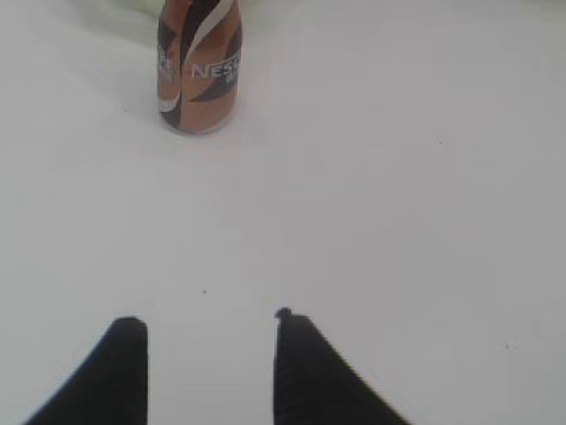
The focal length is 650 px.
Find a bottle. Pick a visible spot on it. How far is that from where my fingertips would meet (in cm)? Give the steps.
Where the fingertips would meet: at (211, 364), depth ≈ 12.0 cm
Bottle: at (200, 33), depth ≈ 41.0 cm
Forward = object depth - fingertip depth = 41.0 - 12.0 = 29.0 cm
Right of the fingertips ≈ -0.2 cm
Down from the fingertips ≈ -13.0 cm
Distance = √(forward² + right² + down²) = √(29.0² + (-0.2)² + (-13.0)²) = 31.8 cm
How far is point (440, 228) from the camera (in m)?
0.44
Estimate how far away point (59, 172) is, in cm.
45.1
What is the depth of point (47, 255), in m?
0.41
